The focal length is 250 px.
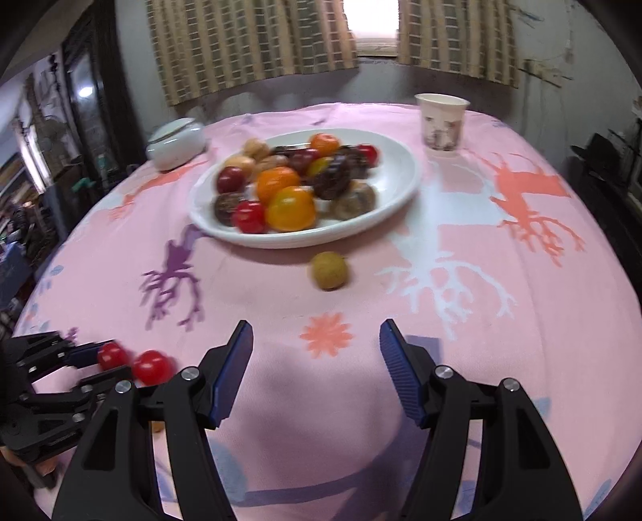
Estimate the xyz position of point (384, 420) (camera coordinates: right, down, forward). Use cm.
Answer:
(3.6, 8.6, 11.0)

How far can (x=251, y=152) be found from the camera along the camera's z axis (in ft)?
0.967

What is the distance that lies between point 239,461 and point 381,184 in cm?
27.2

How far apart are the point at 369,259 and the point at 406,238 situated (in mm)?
40

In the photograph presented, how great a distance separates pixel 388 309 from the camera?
158mm

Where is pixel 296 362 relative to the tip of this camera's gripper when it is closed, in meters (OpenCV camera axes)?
(-0.014, 0.026, 0.013)

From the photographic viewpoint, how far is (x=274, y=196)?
0.216m

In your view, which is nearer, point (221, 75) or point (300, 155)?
point (300, 155)

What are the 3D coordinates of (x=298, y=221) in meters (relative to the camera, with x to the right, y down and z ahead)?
(-0.015, -0.032, 0.197)

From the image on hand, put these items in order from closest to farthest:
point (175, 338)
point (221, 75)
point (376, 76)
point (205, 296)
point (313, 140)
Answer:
1. point (175, 338)
2. point (205, 296)
3. point (313, 140)
4. point (376, 76)
5. point (221, 75)

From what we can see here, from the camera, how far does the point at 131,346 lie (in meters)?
0.161

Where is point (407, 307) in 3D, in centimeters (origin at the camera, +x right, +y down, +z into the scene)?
(6.0, 3.0, 15.5)

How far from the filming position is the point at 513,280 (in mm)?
146

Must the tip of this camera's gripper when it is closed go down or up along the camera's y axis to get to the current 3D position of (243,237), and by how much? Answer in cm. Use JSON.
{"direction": "up", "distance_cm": 5.4}

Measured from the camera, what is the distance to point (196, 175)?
1.183ft

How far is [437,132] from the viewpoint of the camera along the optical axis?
26.8 centimetres

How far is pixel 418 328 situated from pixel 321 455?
9.6 centimetres

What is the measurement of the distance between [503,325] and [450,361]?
4.8 cm

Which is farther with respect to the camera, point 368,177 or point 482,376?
point 368,177

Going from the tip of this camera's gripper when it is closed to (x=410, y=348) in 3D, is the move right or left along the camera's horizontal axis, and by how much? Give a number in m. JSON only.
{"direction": "right", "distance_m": 0.036}

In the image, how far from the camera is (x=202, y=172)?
365 millimetres

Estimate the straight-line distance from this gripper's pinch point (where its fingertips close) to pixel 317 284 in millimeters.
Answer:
55

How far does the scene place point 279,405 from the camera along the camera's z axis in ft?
0.409

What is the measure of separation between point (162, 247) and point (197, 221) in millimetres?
82

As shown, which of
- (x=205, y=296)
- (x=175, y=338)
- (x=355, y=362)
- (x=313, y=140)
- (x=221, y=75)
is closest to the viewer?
(x=355, y=362)

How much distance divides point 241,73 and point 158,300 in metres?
1.051

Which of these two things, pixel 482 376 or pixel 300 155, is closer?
pixel 482 376
